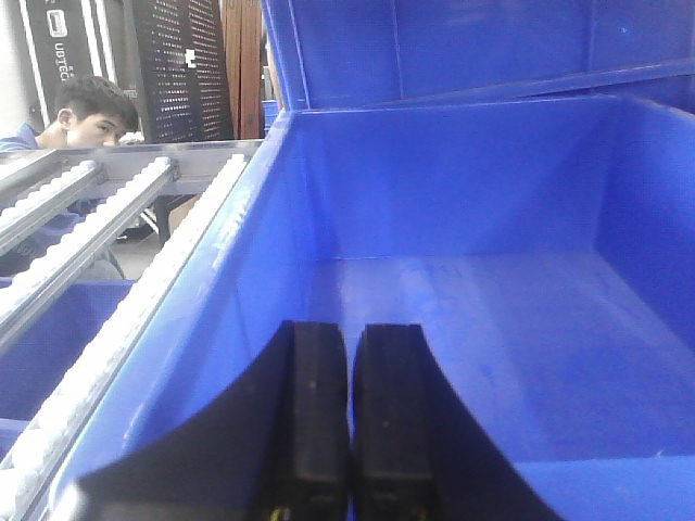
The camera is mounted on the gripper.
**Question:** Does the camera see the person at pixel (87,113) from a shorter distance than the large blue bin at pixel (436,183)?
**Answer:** No

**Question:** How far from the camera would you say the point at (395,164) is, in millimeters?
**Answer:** 563 mm

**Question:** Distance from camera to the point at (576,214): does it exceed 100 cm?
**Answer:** No

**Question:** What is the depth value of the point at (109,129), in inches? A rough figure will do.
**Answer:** 57 in

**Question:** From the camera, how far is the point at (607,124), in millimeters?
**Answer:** 536 mm

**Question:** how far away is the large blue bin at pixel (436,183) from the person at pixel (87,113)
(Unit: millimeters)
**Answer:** 1151 mm

